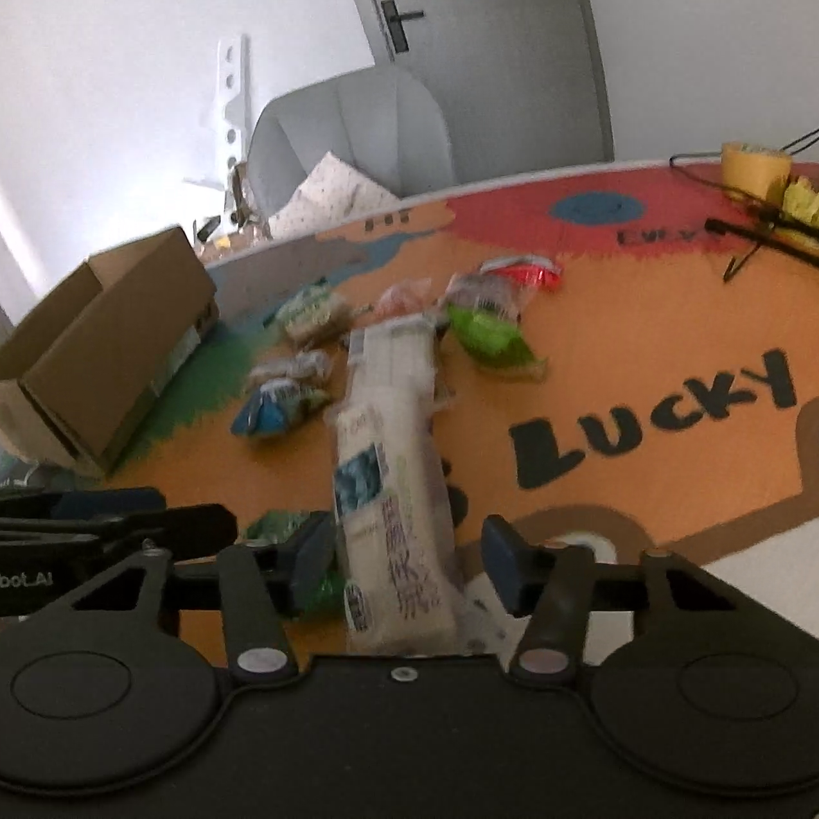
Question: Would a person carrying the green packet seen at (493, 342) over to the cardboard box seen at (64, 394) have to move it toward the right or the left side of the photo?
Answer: left

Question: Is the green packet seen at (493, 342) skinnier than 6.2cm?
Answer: yes

